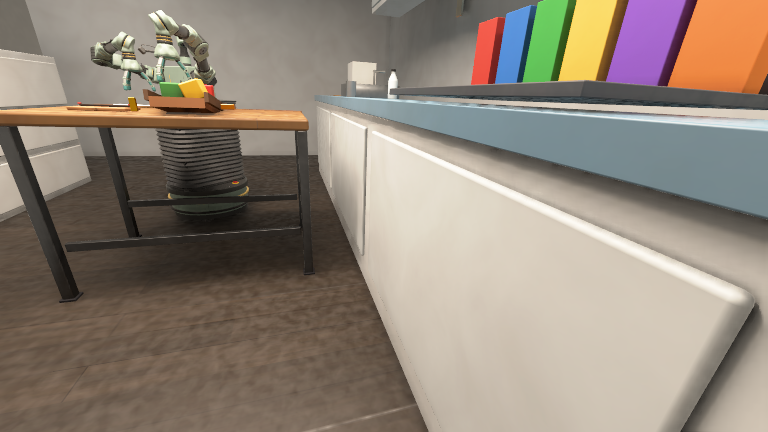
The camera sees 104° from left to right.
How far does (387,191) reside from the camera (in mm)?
1079

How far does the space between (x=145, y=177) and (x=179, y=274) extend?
232.4 centimetres

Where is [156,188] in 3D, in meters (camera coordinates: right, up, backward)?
(-2.171, 0.262, -2.909)

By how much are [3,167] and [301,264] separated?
2.26 m

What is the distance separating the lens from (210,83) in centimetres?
193.3

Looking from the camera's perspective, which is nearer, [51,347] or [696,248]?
[696,248]

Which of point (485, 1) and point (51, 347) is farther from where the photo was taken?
point (485, 1)

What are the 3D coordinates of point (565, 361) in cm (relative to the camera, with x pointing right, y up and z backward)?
(23.2, -18.6, -39.0)

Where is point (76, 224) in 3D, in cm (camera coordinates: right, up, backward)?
(-210.8, -5.8, -209.0)

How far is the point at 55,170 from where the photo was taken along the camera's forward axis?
2553 mm

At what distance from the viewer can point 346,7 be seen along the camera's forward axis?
428.2cm

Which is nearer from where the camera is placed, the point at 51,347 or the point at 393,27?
the point at 51,347

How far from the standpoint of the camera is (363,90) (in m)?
2.68

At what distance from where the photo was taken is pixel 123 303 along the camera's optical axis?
53.45 inches

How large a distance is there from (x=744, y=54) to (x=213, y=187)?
2496 mm

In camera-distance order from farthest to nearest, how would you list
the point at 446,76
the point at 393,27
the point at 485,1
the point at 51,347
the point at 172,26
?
1. the point at 393,27
2. the point at 446,76
3. the point at 485,1
4. the point at 172,26
5. the point at 51,347

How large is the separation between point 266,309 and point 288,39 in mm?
4123

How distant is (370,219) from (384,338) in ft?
1.63

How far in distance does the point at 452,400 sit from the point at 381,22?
4.99 metres

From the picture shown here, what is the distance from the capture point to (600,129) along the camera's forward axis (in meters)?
0.32

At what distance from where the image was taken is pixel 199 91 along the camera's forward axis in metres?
1.28

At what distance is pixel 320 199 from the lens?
111.41 inches

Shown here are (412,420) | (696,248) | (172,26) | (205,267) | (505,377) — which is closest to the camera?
(696,248)
